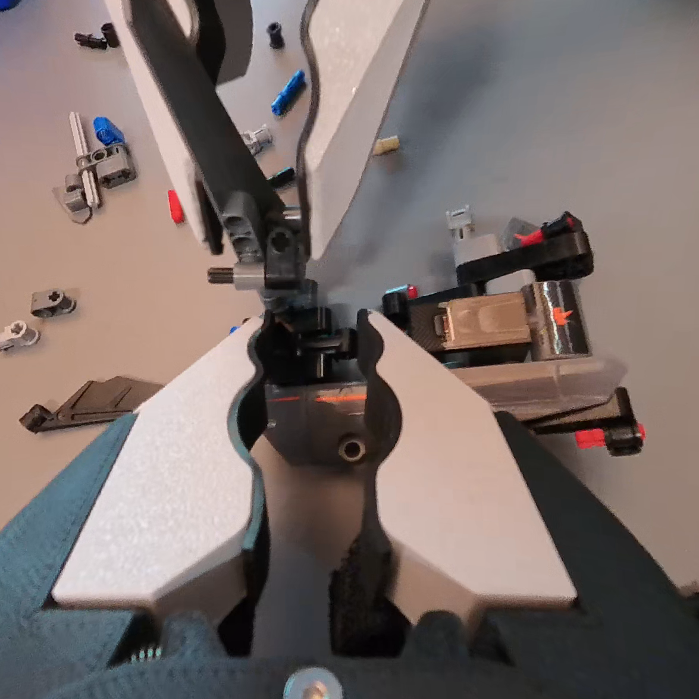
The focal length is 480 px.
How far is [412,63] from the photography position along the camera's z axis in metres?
0.225

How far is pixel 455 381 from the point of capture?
104 mm

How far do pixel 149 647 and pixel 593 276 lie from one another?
0.176 meters

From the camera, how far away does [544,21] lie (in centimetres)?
23.0

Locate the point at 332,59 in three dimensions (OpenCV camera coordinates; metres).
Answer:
(-0.004, -0.060, 0.103)

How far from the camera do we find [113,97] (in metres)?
0.228

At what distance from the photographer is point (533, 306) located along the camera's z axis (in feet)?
0.454

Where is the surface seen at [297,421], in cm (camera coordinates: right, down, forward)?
(-1.6, 2.2, 14.0)

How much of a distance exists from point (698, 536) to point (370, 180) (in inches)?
6.49

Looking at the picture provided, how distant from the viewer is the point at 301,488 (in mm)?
154

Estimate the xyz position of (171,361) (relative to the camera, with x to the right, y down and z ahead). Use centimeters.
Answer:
(-6.7, 0.5, 17.4)

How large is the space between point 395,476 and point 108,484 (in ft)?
0.154

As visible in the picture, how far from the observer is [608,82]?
21.4cm

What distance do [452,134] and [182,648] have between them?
0.208 meters

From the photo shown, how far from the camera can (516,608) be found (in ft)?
0.203

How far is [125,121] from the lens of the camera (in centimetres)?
22.2
